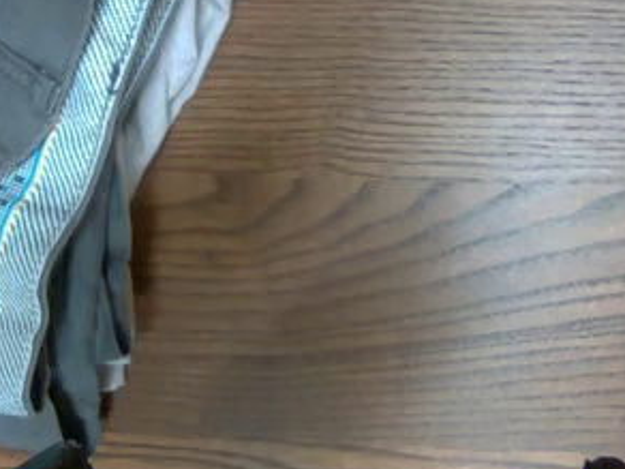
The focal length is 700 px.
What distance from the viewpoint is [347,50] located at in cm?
30.2

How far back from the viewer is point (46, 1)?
222 millimetres

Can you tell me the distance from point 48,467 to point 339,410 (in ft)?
0.783

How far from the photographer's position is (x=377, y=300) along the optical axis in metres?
0.309

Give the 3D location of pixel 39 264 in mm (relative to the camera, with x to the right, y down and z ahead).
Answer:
(-90, 10, 233)

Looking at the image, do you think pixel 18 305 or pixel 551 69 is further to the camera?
pixel 551 69

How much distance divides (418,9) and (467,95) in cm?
4.2

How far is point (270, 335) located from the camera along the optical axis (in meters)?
0.316

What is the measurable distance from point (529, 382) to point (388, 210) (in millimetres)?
98

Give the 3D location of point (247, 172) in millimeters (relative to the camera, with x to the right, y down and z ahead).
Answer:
(-29, -28, 312)

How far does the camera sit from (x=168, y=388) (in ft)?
1.064

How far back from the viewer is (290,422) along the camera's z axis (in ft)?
1.046

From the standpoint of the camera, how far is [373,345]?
1.021 feet

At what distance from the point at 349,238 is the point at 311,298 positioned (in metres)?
0.032

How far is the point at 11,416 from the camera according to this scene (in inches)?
10.26

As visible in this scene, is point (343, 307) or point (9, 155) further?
point (343, 307)

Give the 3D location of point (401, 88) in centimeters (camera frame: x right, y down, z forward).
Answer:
(3.9, -6.3, 30.0)

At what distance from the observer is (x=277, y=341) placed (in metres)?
0.316

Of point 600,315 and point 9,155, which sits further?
point 600,315

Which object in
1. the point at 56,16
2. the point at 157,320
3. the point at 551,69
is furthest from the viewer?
the point at 157,320

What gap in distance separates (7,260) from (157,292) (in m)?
0.092

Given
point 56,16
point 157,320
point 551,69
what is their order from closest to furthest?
point 56,16, point 551,69, point 157,320
